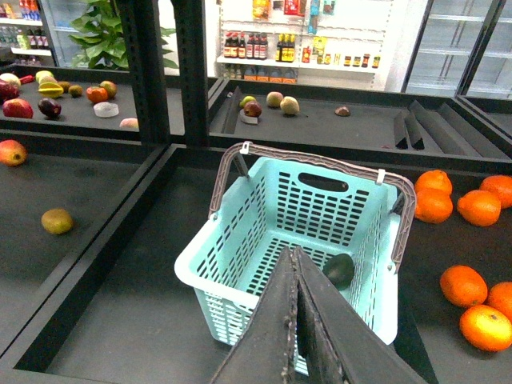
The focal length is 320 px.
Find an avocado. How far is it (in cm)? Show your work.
Pixel: (340, 270)
Edges: (330, 258), (351, 280)
Size in pixels = √((351 − 330)² + (280 − 258)²) = 30 px
True size ≈ 5.7 cm
Depth = focal length × true size / size in pixels = 320 × 5.7 / 30 = 60.8 cm
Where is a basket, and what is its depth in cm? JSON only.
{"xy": [320, 201], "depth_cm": 69.7}
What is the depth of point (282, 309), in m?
0.073
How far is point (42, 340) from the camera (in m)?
0.480
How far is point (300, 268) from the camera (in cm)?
8.7
